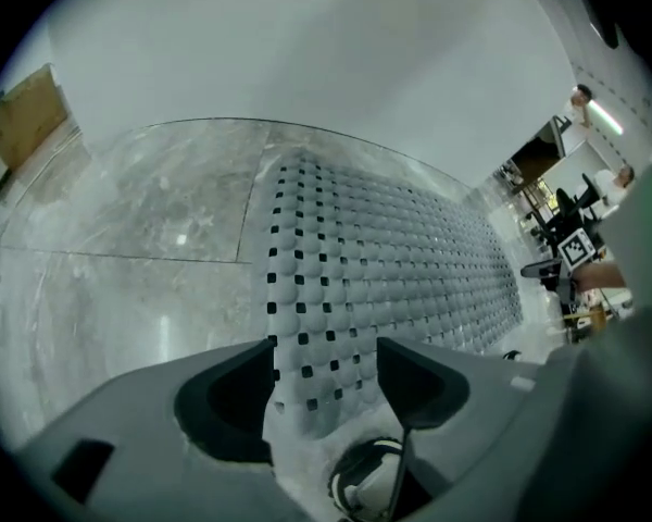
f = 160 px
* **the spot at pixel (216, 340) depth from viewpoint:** 13.3 cm
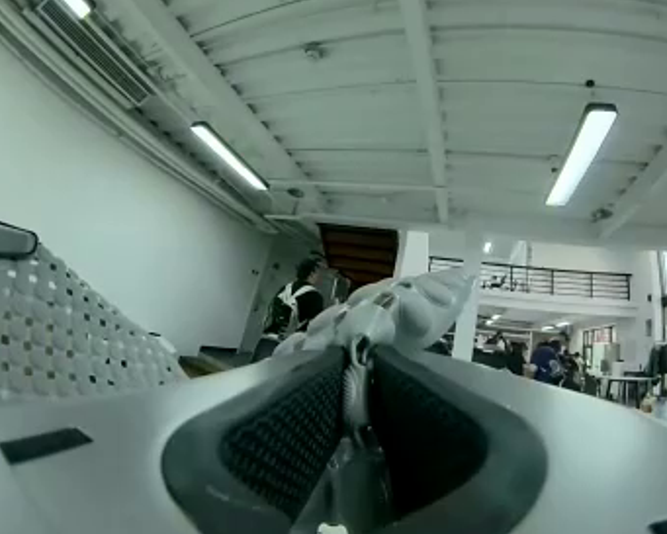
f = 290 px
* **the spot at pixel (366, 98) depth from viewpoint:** 193.6 cm
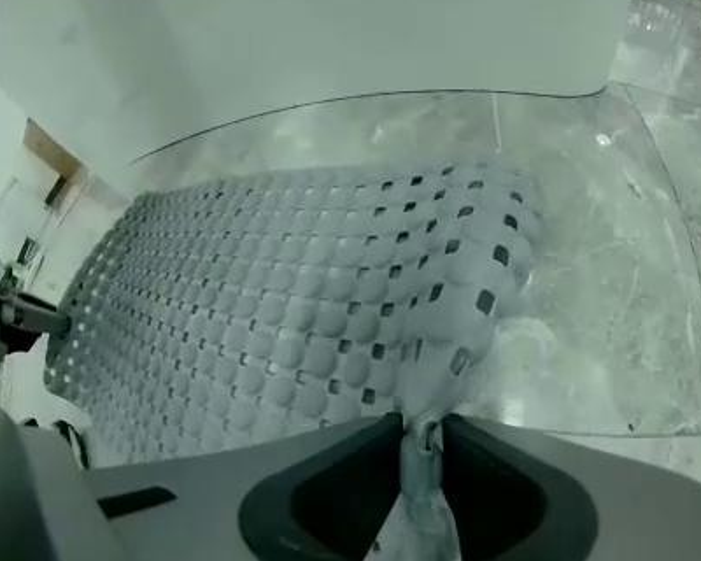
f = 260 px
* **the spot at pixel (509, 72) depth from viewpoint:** 20.5 cm
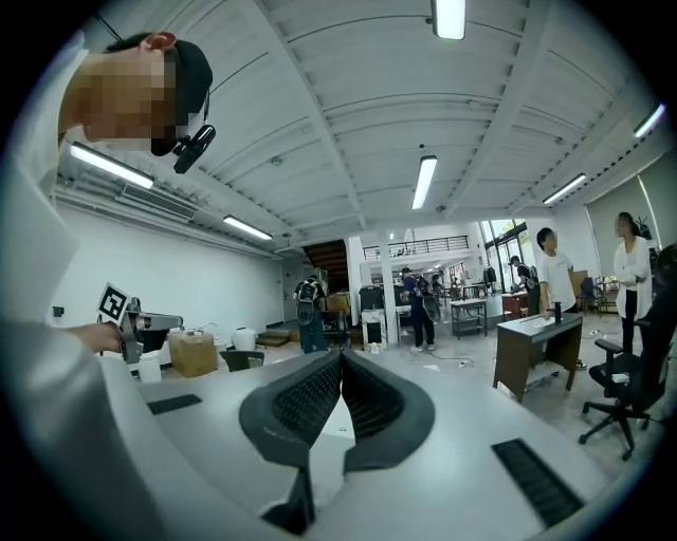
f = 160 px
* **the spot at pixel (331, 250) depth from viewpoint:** 464.3 cm
